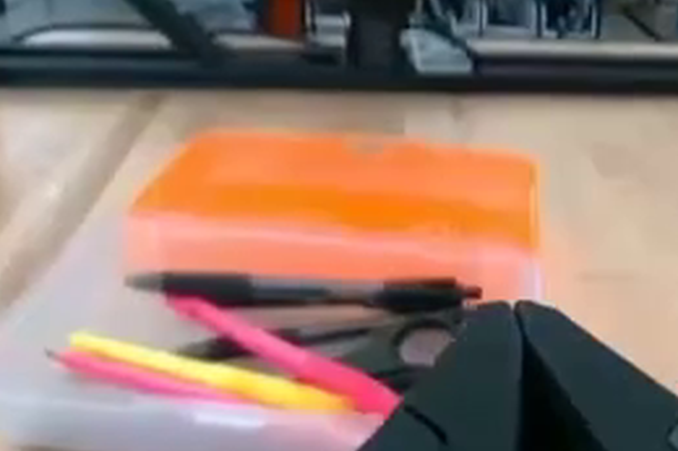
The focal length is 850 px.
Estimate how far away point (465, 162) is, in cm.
51.7
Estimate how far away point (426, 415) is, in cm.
7.3
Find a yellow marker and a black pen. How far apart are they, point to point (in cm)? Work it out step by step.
Yellow marker: pixel (264, 389), depth ≈ 32.5 cm
Black pen: pixel (235, 290), depth ≈ 38.5 cm
Offset across the image ≈ 3.9 cm
Depth offset = 38.5 − 32.5 = 6.0 cm
Total distance = √(offset across the image² + depth offset²) = √(3.9² + 6.0²) = 7.2 cm
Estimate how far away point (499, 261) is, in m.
0.405
